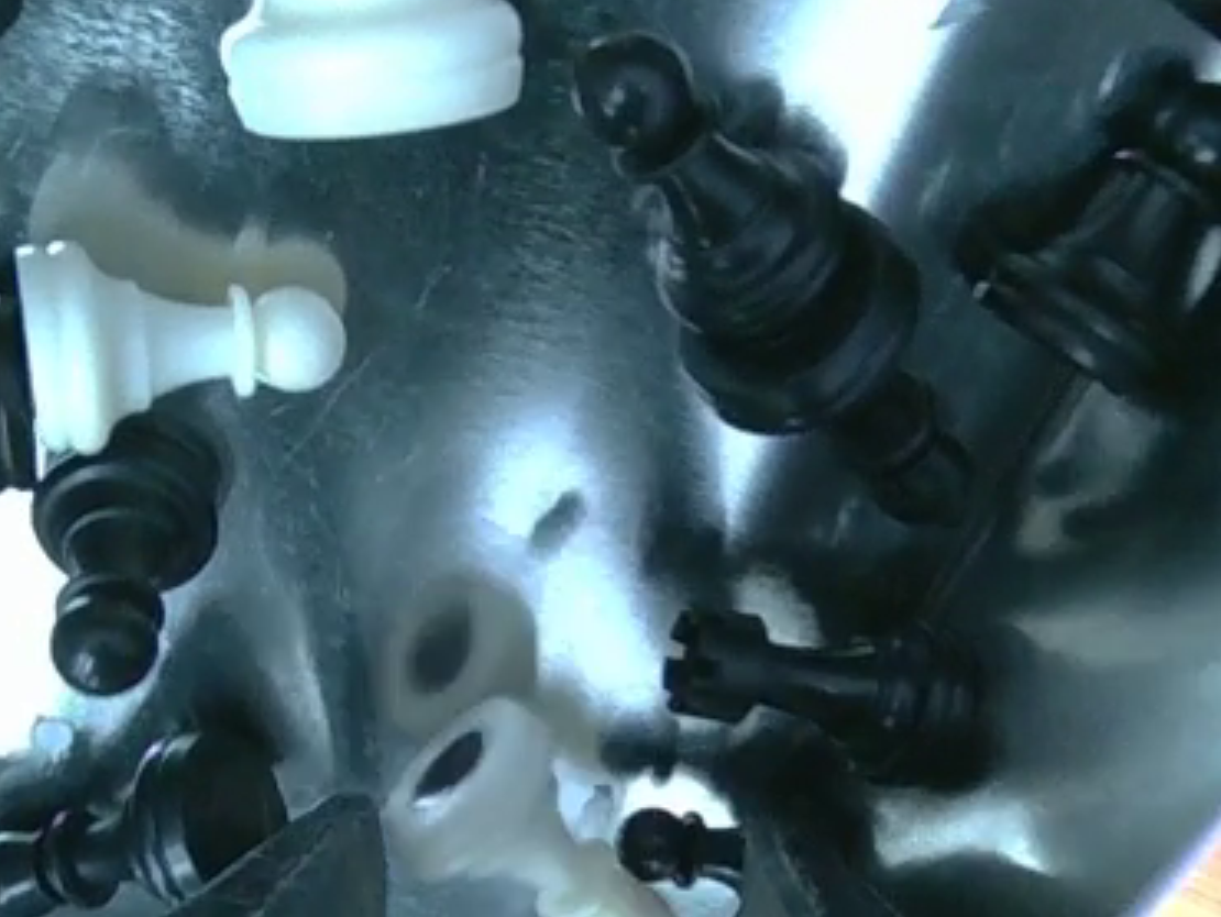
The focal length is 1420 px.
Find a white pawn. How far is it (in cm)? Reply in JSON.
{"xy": [367, 47], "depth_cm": 8.6}
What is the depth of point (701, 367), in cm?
10.8
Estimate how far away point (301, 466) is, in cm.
12.7
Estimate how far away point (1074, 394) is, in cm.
12.8
